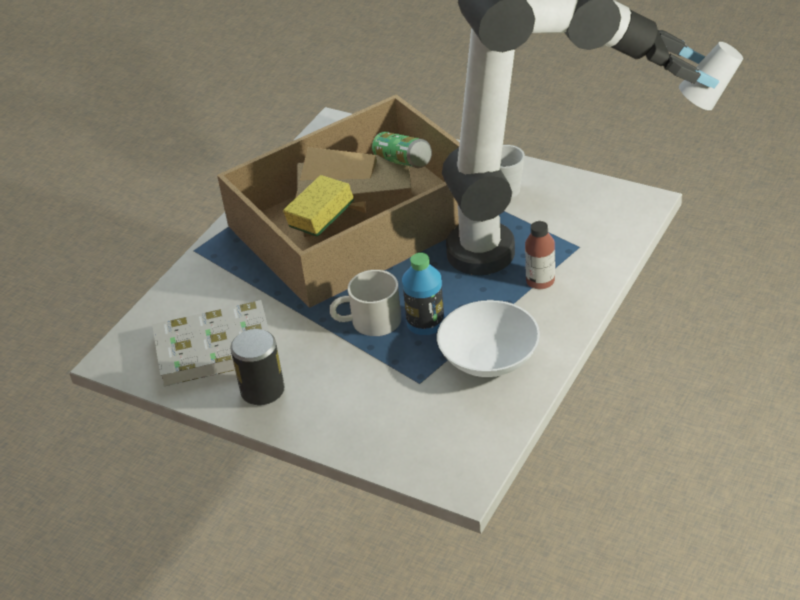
[request] From where this photo was taken, how far away is the sponge at <318, 205>? Answer in a sentence.
[reply] I'd estimate 2.44 m.
[request] Range to the book at <203, 341>? Tell me briefly.
[reply] Close to 2.36 m.
[request] Does the spot at <423, 306> appear closer to the camera than the spot at <172, 574> in this picture? Write 1 for yes and 0 for no.
[reply] 1
